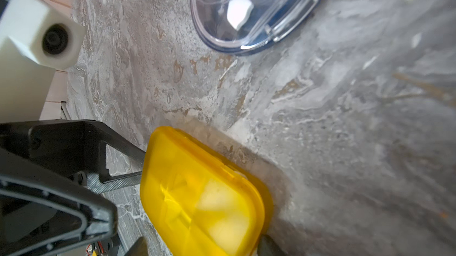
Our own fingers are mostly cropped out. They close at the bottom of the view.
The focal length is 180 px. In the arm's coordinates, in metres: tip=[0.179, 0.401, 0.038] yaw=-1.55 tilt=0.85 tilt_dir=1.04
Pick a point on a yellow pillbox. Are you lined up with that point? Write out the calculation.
Yellow pillbox: pixel (203, 216)
Going straight down, the gripper lands at: (212, 243)
Gap right in the picture ≈ -0.006 m
Gap up in the picture ≈ 0.012 m
Picture right, in the arm's axes = (cos(yaw), sin(yaw)) = (cos(-1.55), sin(-1.55)) = (0.021, -1.000)
Picture up, in the arm's axes = (-sin(yaw), cos(yaw)) = (1.000, 0.021)
Move = gap right * picture right + gap up * picture up = -0.006 * (0.021, -1.000) + 0.012 * (1.000, 0.021) = (0.012, 0.006) m
New position = tip + move = (0.179, 0.401) + (0.012, 0.006) = (0.191, 0.407) m
Length of the move = sqrt(0.012^2 + 0.006^2) = 0.013 m
Lined up (within 0.02 m)? 0.013 < 0.02, so yes
